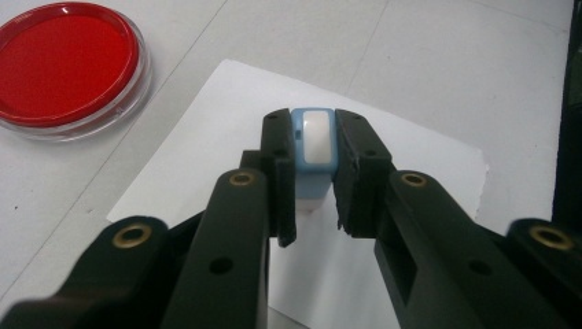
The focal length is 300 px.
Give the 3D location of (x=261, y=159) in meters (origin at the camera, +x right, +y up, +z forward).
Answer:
(-0.009, 0.001, 0.088)

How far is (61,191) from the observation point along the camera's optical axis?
13.4 cm

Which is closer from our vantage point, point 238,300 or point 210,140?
point 238,300

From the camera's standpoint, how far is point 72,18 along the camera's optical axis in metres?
0.157

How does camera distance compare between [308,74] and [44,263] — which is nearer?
[44,263]

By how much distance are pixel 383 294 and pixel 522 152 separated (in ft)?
0.331

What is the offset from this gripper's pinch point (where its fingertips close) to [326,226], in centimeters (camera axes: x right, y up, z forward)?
(1.1, -3.2, 2.3)

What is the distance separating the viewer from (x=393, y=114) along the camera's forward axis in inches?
6.07

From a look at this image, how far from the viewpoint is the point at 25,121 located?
13.1 cm

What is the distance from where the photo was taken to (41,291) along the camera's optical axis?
11.9cm

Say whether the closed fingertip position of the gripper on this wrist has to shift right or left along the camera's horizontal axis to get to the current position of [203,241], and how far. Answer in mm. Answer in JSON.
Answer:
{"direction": "left", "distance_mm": 22}

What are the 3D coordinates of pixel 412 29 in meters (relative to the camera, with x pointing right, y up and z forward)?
(0.072, 0.081, 0.177)

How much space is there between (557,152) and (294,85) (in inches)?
5.40

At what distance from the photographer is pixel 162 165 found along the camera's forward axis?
0.459 ft

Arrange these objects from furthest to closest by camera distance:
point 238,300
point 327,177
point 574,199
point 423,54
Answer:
1. point 423,54
2. point 574,199
3. point 327,177
4. point 238,300

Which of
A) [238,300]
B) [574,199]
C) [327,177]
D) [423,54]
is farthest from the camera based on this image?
[423,54]

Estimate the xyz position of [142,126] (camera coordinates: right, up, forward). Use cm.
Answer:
(-7.4, 1.9, 14.8)

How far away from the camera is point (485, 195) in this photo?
5.47 inches

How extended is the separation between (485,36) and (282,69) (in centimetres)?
12.4

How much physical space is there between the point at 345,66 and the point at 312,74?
1.9 centimetres

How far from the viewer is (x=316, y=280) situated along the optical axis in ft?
0.402

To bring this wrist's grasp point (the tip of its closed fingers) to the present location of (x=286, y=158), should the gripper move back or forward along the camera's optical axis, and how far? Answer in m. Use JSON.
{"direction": "back", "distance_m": 0.022}

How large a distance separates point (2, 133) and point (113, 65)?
63 millimetres

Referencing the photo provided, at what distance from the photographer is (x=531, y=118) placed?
15.5cm

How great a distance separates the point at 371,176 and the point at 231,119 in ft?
0.285

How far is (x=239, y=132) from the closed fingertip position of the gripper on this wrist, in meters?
0.050
